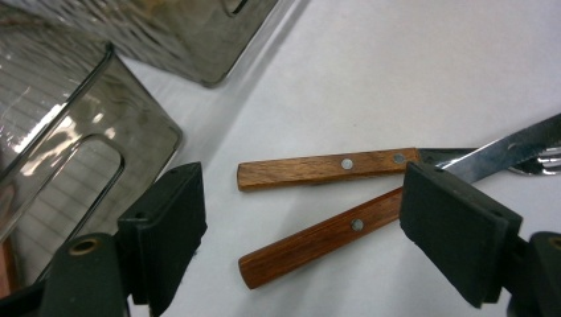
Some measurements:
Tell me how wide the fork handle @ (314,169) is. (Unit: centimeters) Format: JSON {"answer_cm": 1.3}
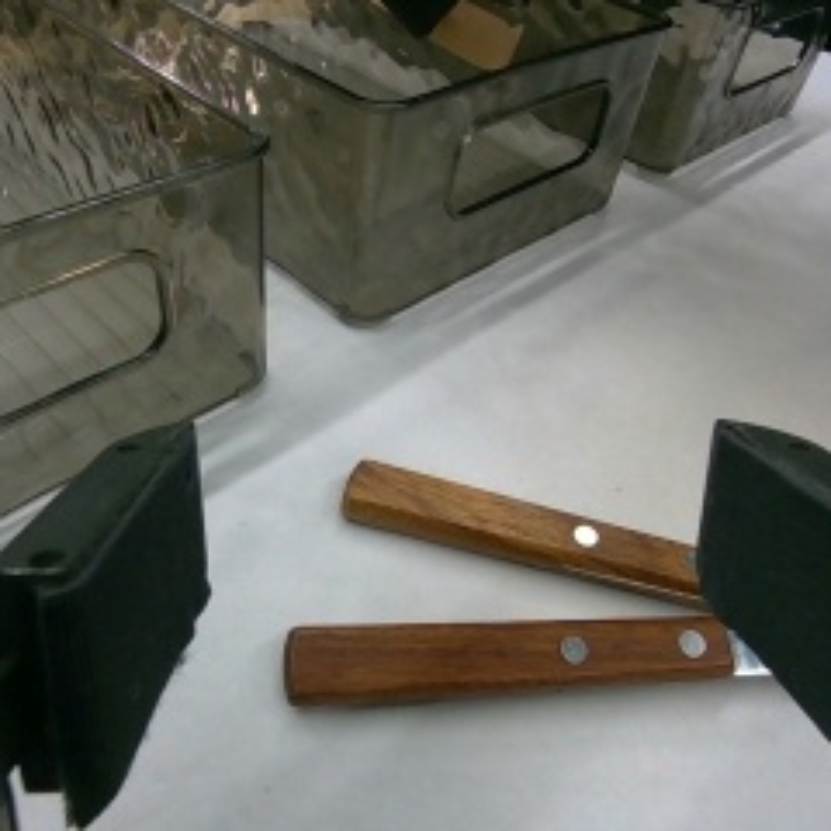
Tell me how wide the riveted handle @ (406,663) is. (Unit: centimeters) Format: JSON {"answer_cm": 1.4}
